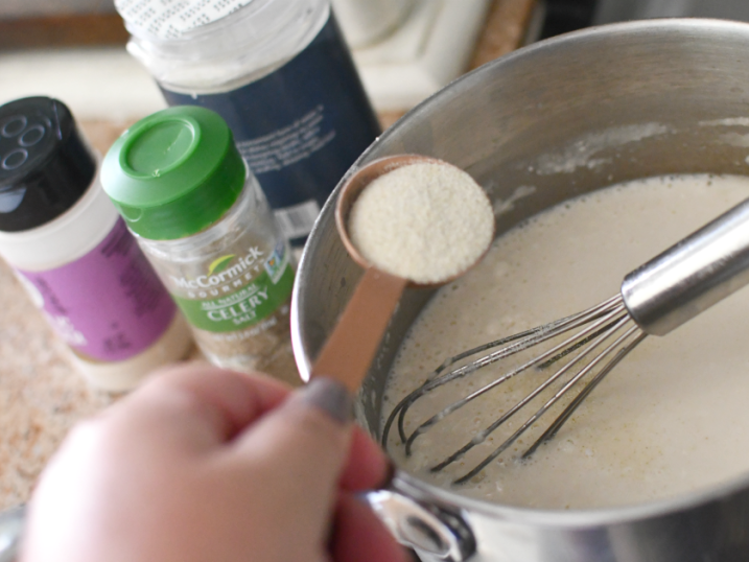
**Edge to edge, how wide is the green plastic lid near <173, 172>?**
4.2 cm

**What's the camera's distance to the copper measuring spoon?**
34.0 cm

**the depth at the green plastic lid near <173, 172>?**
37.7 cm

**In this picture, how far from the camera is the black shaker lid near <23, 164>?**
40.5 cm

